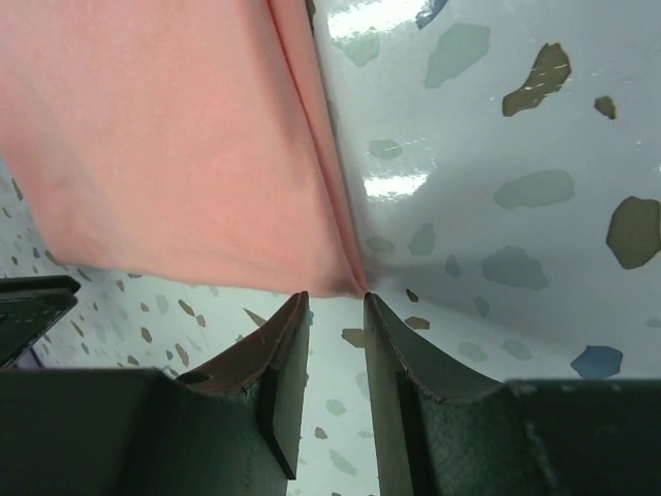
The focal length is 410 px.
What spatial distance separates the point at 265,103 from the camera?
134 millimetres

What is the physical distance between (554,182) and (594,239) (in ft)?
0.065

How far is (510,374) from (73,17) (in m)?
0.225

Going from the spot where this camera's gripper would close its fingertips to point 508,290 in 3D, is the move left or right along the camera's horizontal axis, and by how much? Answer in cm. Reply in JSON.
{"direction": "right", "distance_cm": 5.7}

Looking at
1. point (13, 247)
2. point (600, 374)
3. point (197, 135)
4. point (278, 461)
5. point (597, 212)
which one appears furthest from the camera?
point (13, 247)

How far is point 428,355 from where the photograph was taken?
0.088 m

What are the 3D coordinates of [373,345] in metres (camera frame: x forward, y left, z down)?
(0.113, -0.010, 0.025)

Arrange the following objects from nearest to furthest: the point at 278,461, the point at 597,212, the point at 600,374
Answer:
the point at 278,461 → the point at 597,212 → the point at 600,374

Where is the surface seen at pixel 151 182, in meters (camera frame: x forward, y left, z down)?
(0.188, 0.087, -0.034)

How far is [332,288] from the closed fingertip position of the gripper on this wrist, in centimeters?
1.2

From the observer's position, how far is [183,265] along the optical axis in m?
0.205

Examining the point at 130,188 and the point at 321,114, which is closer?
the point at 321,114

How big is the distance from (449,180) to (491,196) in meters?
0.013

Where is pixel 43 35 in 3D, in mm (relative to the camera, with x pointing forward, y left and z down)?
(184, 135, -100)

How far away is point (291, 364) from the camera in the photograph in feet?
0.319

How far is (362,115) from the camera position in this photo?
132mm

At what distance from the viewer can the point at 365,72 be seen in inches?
4.91

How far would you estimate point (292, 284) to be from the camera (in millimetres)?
171

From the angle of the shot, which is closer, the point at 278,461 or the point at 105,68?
the point at 278,461

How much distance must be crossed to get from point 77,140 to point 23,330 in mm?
128

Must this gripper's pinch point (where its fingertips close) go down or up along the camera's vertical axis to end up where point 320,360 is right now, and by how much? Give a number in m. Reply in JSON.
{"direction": "down", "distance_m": 0.035}

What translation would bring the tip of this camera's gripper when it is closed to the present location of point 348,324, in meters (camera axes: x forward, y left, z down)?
(0.031, -0.006, 0.013)

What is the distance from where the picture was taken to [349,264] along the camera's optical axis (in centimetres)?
15.4

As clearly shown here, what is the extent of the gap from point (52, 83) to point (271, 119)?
5.46 inches

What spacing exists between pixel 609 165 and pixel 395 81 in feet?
0.206

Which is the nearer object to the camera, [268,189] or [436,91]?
[436,91]

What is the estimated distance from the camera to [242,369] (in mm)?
79
